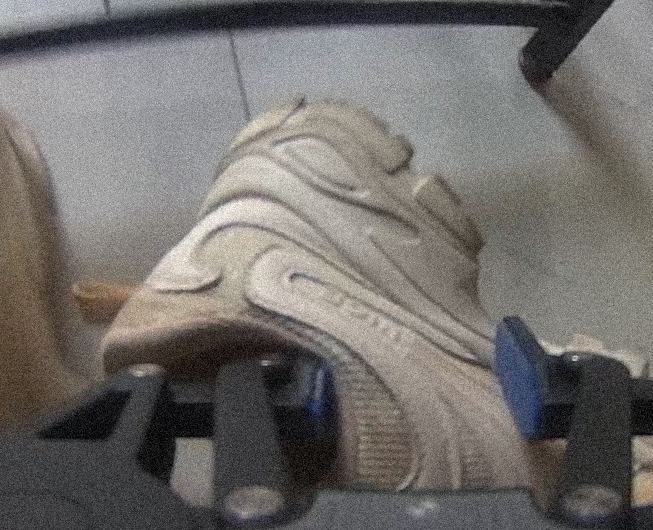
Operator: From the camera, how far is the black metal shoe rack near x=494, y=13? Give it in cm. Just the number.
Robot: 25.9
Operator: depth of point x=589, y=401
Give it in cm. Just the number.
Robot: 8.4
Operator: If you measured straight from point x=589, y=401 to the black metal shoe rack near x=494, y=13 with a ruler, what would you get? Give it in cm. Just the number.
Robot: 23.3
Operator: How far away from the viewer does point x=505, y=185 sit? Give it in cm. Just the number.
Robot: 27.3
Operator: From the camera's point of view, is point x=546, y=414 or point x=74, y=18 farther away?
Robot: point x=74, y=18
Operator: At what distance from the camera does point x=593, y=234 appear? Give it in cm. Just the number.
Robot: 27.5
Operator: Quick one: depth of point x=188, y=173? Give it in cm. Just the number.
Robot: 23.2
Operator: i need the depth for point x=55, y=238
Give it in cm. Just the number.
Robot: 20.6
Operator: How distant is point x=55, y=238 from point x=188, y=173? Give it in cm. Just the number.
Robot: 6.2
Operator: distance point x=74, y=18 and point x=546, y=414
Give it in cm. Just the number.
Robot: 20.7
